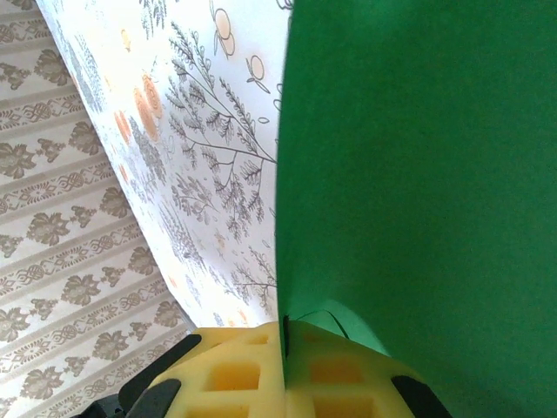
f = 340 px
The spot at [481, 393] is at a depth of 3.1 in.
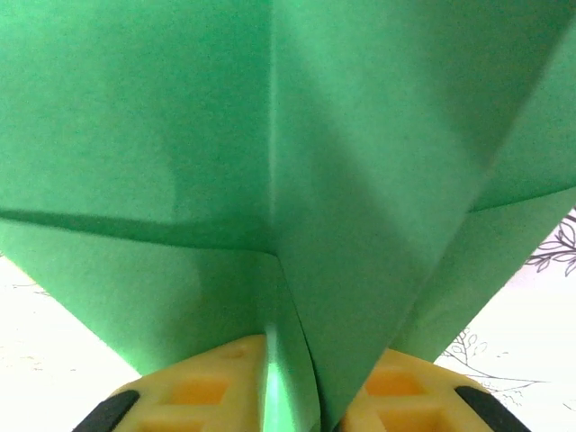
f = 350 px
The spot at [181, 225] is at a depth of 3.5 in.
